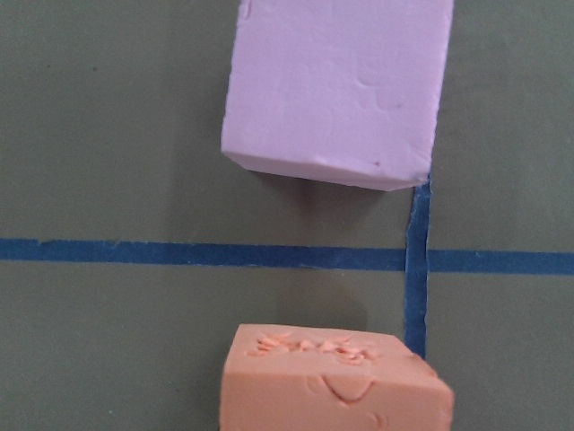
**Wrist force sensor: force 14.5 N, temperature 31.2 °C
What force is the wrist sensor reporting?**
14.5 N

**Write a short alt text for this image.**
Two pastel blocks over a grey surface with crossing blue lines.

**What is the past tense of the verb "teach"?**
Taught

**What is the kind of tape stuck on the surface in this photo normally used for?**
It is normally used for marking lines or masking off areas.

**Could you figure out which of point 94,282 and point 258,55 is farther away?**
point 94,282

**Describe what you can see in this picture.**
A lilac block at the top and a salmon-orange block with rough marks at the bottom are seen above a dark grey surface crossed by strips of blue tape.

